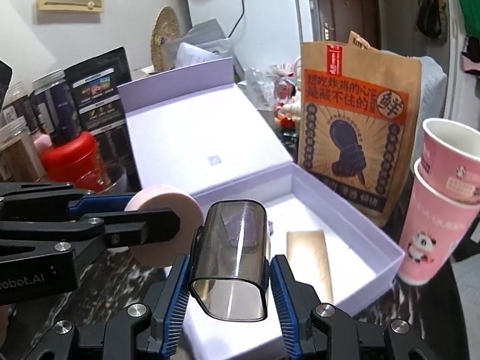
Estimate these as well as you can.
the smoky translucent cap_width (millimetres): 31
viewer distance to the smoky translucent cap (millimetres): 92
